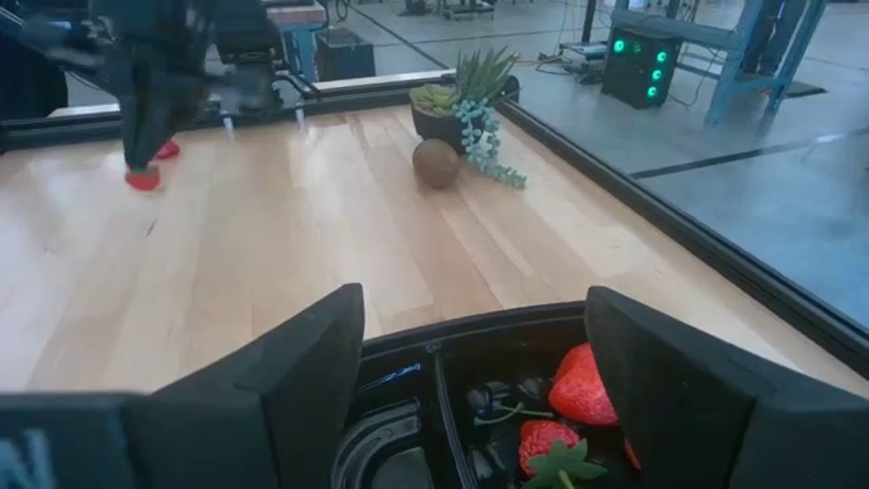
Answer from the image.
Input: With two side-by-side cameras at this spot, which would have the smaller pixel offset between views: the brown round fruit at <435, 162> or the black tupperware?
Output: the brown round fruit
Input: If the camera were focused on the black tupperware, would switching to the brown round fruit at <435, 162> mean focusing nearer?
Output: no
